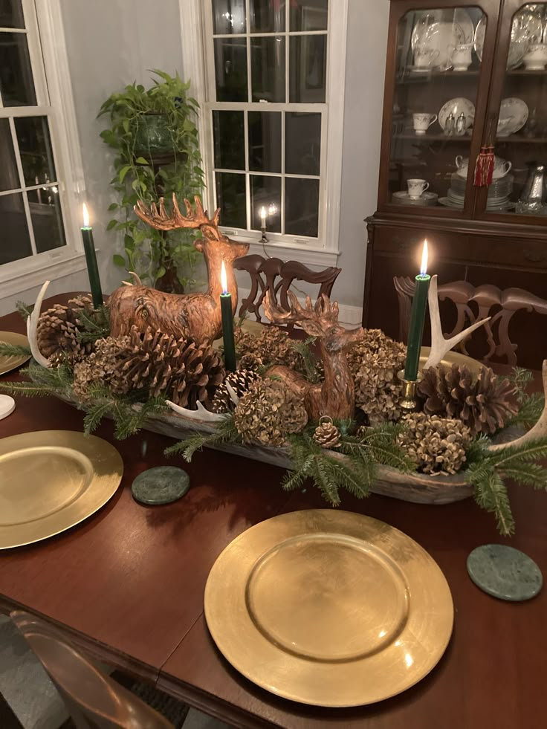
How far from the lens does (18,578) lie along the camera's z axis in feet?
2.61

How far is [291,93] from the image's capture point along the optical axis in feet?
10.3

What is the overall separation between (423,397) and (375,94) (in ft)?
7.82

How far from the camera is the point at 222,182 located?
3.55 m

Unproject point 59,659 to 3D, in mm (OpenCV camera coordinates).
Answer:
(-222, 306, 581)

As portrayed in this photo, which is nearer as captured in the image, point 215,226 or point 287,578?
point 287,578

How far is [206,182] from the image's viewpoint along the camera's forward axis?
3539 mm

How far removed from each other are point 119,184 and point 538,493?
116 inches

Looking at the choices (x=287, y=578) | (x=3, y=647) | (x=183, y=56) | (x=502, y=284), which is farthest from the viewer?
(x=183, y=56)

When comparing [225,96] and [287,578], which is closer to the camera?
[287,578]

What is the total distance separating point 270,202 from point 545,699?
317 centimetres

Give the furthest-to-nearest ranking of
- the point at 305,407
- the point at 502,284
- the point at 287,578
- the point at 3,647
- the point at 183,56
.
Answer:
the point at 183,56, the point at 502,284, the point at 3,647, the point at 305,407, the point at 287,578

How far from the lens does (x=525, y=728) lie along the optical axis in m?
0.59

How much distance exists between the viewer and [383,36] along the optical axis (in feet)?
8.98

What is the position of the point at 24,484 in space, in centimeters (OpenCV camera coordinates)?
(-43, 21, 97)

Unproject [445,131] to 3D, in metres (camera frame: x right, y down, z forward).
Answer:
(0.81, -1.09, 2.63)

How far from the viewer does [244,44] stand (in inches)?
124

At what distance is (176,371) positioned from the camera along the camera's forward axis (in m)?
1.02

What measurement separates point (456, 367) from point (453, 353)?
1.43 ft

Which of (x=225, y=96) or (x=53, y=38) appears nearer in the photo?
(x=53, y=38)

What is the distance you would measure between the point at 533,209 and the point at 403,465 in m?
2.19

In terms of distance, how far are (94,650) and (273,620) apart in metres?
0.23

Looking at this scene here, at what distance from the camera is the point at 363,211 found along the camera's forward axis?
3127 millimetres
